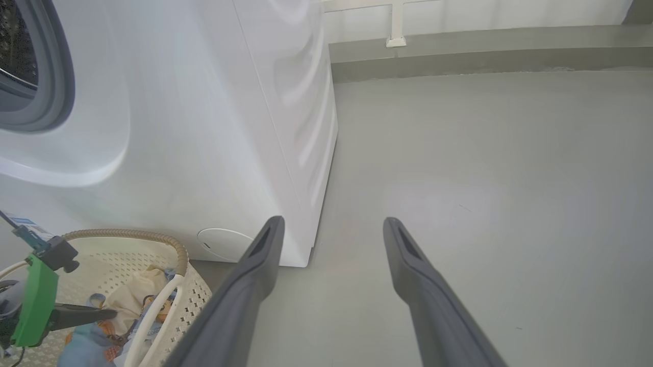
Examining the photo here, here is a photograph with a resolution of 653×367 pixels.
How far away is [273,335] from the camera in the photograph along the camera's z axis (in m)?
0.382

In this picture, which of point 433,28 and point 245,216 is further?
point 433,28

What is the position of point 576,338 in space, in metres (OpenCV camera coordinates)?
(0.336, 0.181, 0.316)

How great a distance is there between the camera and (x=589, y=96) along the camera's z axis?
66.7 cm

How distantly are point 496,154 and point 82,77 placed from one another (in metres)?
0.712

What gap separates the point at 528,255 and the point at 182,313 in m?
0.523

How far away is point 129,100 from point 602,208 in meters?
0.726

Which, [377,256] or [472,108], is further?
[472,108]

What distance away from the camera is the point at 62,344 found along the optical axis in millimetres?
378

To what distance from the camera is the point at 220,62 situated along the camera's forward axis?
18.6 cm

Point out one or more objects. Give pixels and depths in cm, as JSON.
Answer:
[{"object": "washing machine", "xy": [203, 127], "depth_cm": 22.9}]

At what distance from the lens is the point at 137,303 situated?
37.6 centimetres

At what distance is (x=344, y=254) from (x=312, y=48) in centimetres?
36.4

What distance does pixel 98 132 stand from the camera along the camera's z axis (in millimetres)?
278

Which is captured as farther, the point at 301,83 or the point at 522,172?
the point at 522,172

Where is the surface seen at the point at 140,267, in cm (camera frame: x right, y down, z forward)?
(-32.5, 11.3, 43.7)

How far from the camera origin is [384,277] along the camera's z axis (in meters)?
0.418

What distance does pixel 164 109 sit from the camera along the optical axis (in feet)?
0.722
